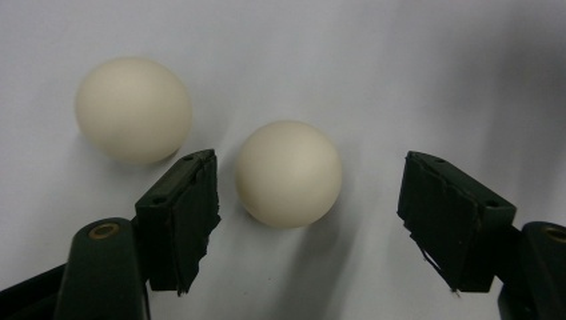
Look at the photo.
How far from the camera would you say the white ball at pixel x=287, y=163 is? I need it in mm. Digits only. 93
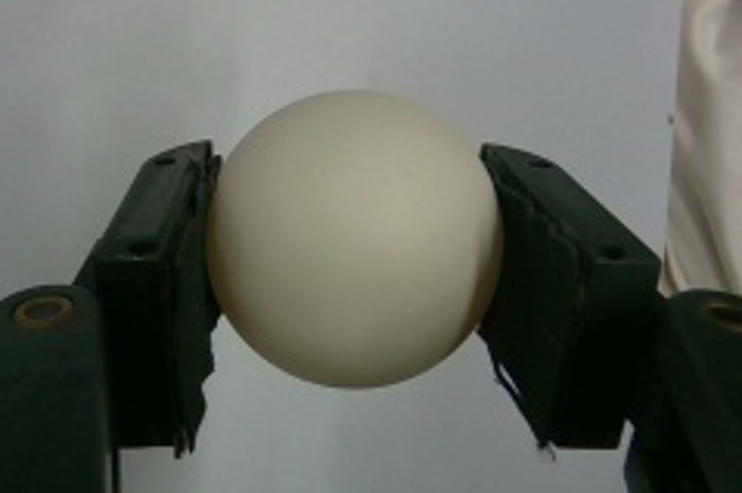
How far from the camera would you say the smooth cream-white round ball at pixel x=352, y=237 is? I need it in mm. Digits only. 71
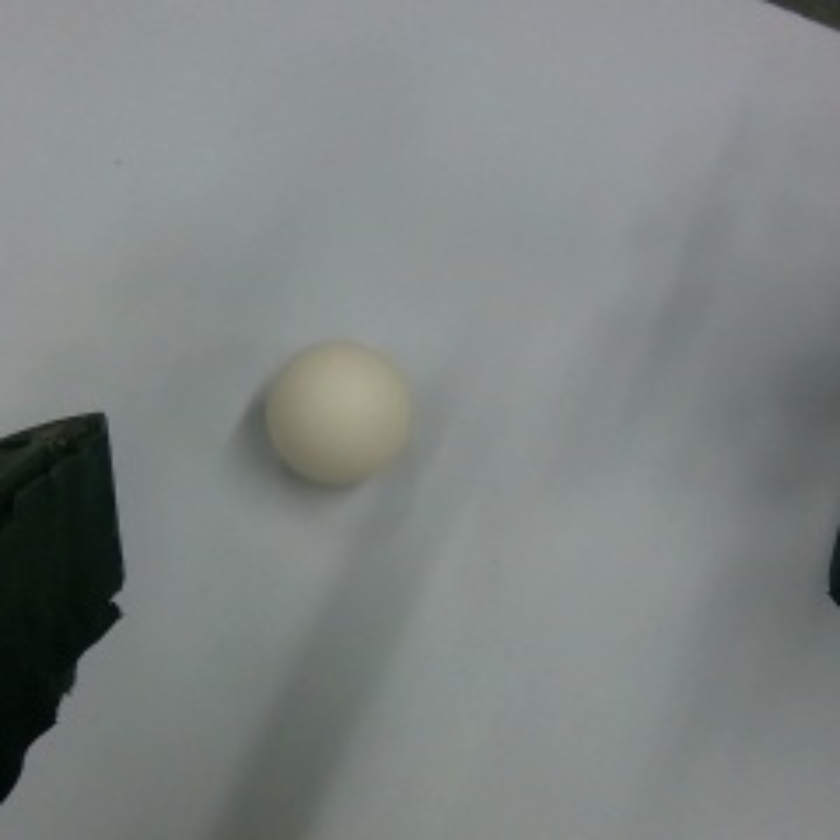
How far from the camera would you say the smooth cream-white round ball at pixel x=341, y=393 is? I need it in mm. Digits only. 198
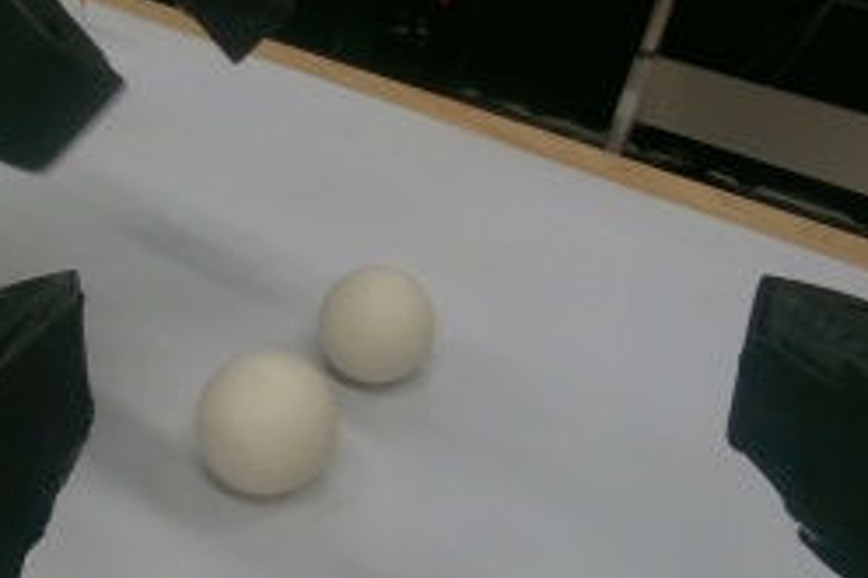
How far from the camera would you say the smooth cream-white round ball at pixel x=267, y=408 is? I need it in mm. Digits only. 200
